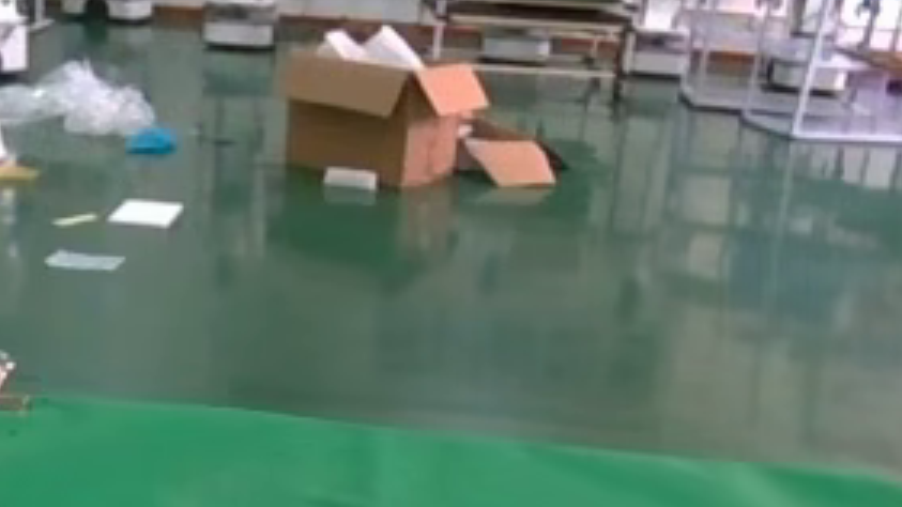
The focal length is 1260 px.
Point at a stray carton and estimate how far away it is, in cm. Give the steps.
Pixel: (380, 120)
Edges: (286, 113), (459, 129)
Apparent size = sqrt((459 - 286)^2 + (129 - 113)^2) = 174 px
Actual size ≈ 57.8 cm
Depth = focal length * actual size / apparent size = 1260 * 57.8 / 174 = 418.6 cm
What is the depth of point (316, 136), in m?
4.19
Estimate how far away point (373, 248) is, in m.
3.63
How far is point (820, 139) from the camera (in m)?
5.07
